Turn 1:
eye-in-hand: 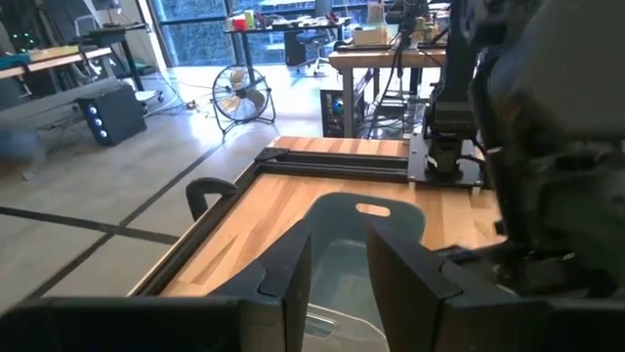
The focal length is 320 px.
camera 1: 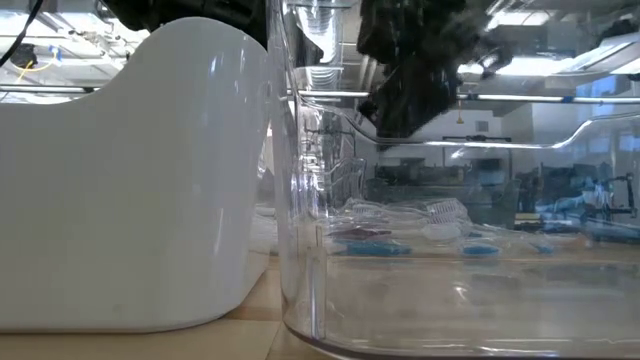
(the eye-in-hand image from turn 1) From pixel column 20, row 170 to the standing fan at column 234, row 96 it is 205 cm.
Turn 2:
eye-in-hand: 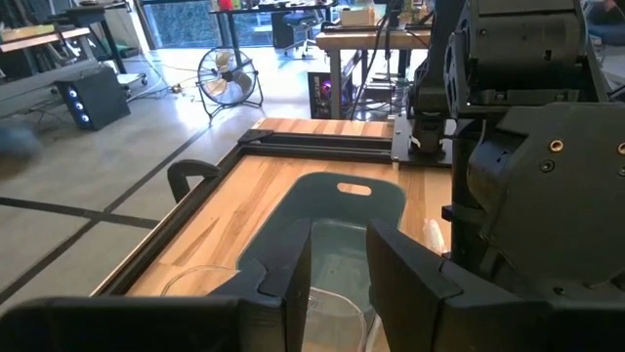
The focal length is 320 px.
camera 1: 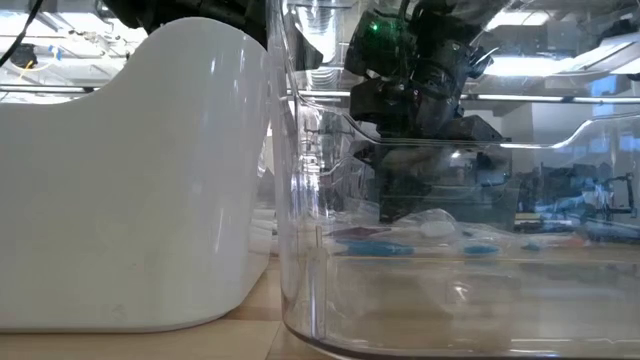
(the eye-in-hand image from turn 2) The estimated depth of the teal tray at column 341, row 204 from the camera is 44 cm.
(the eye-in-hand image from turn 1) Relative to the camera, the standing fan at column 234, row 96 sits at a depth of 340 cm.
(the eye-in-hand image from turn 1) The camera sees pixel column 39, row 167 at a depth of 294 cm.
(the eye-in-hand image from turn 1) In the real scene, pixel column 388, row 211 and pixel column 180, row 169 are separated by 255 cm, point to point.
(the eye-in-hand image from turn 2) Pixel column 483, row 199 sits 15 cm from the camera.
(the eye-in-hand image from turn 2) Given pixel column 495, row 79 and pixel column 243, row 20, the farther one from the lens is pixel column 243, row 20.
